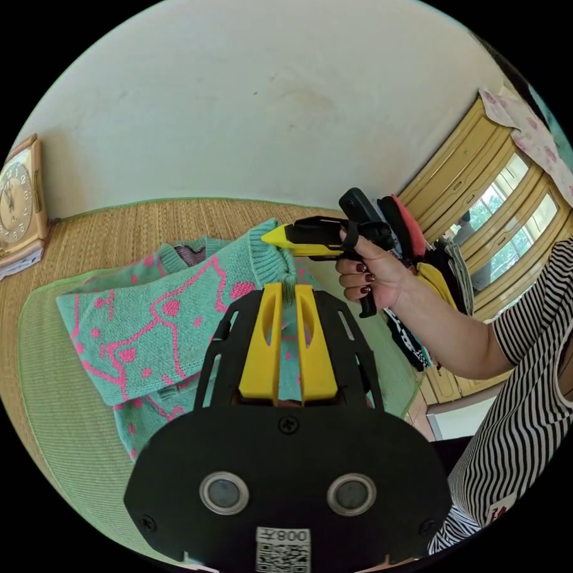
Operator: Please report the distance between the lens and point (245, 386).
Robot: Roughly 2.5 inches from the viewpoint.
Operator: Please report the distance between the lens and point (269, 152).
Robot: Roughly 18.6 inches from the viewpoint.
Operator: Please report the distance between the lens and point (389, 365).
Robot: Roughly 18.1 inches from the viewpoint.
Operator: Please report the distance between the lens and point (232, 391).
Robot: Roughly 2.4 inches from the viewpoint.
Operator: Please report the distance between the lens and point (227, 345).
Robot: Roughly 3.1 inches from the viewpoint.
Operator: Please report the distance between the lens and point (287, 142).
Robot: Roughly 18.3 inches from the viewpoint.
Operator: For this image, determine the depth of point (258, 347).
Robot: The camera is 3.1 inches from point (258, 347).
